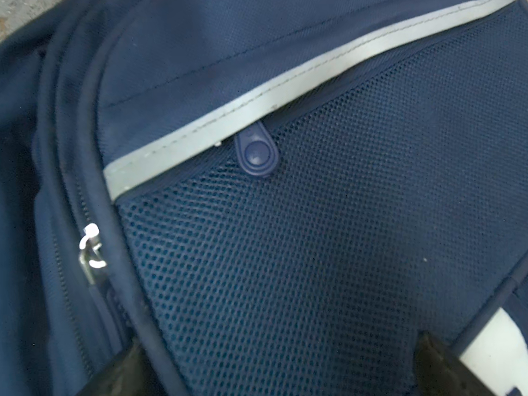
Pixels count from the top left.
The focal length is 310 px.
Is the fingertip distance to the student bag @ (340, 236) shorter than 1.8 cm? True or false?
false

